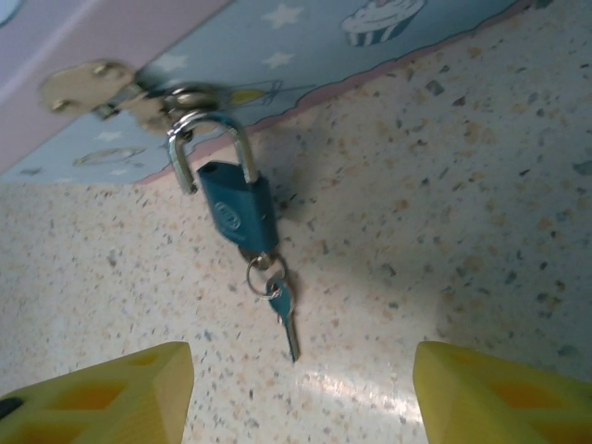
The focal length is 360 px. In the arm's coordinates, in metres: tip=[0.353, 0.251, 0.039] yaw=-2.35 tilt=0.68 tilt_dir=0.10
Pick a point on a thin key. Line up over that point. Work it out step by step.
Thin key: at (286, 317)
Going straight down, the gripper lands at: (347, 330)
Error right in the picture ≈ -0.022 m
Error up in the picture ≈ 0.002 m
Picture right, in the arm's axes = (cos(yaw), sin(yaw)) = (cos(-2.35), sin(-2.35)) = (-0.703, -0.711)
Picture up, in the arm's axes = (-sin(yaw), cos(yaw)) = (0.711, -0.703)
Move = error right · picture right + error up · picture up = -0.022 · (-0.703, -0.711) + 0.002 · (0.711, -0.703) = (0.017, 0.014) m
Target = tip + move = (0.353, 0.251) + (0.017, 0.014) = (0.370, 0.265) m
Length of the move = √(0.017² + 0.014²) = 0.022 m
Lined up to begin with (within 0.02 m)? 0.022 ≥ 0.02, so no
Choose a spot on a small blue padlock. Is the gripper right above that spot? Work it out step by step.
Small blue padlock: at (237, 209)
Going straight down, the gripper lands at: (347, 330)
Error right in the picture ≈ -0.024 m
Error up in the picture ≈ 0.040 m
Picture right, in the arm's axes = (cos(yaw), sin(yaw)) = (cos(-2.35), sin(-2.35)) = (-0.703, -0.711)
Picture up, in the arm's axes = (-sin(yaw), cos(yaw)) = (0.711, -0.703)
Move = error right · picture right + error up · picture up = -0.024 · (-0.703, -0.711) + 0.040 · (0.711, -0.703) = (0.045, -0.011) m
Target = tip + move = (0.353, 0.251) + (0.045, -0.011) = (0.398, 0.240) m
Length of the move = √(0.045² + (-0.011)²) = 0.046 m
Lined up (within 0.02 m)? 0.046 ≥ 0.02, so no
